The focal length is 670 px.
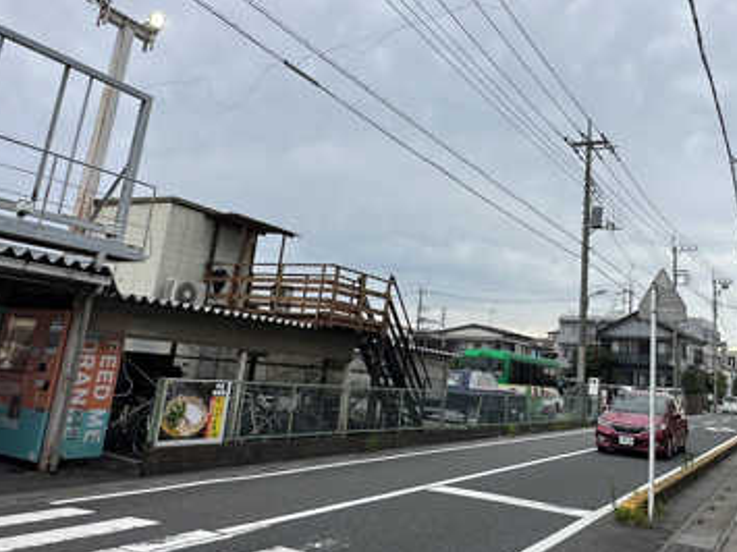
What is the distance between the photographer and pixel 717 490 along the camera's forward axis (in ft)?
40.3

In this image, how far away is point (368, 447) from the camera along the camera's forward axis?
16.4 meters

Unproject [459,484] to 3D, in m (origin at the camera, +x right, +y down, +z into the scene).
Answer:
(1.65, 3.41, 11.49)

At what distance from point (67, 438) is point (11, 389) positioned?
1.51 metres

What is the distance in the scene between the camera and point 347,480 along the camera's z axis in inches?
451

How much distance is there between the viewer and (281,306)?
17.4 meters

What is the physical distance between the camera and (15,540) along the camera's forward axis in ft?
23.6

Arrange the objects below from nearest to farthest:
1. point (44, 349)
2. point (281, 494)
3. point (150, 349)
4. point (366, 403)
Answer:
point (281, 494) < point (44, 349) < point (150, 349) < point (366, 403)

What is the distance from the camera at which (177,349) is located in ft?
50.4

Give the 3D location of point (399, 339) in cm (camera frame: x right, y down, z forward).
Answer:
(104, 161, 1843)

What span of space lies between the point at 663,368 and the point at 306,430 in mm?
63676

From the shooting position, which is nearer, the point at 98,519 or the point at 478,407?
the point at 98,519

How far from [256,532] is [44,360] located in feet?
19.2

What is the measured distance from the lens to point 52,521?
26.4ft

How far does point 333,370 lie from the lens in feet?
61.0

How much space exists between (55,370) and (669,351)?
215 ft

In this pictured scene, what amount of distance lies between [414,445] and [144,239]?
36.1 ft

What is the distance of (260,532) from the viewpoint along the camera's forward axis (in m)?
7.70

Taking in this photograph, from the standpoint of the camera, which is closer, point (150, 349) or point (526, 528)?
point (526, 528)

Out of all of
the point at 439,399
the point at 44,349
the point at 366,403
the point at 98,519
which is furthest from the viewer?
the point at 439,399

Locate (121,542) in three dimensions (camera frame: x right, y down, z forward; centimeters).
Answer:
(-221, 246, 718)

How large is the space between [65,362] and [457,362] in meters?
30.4

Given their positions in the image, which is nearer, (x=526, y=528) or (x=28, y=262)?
(x=526, y=528)
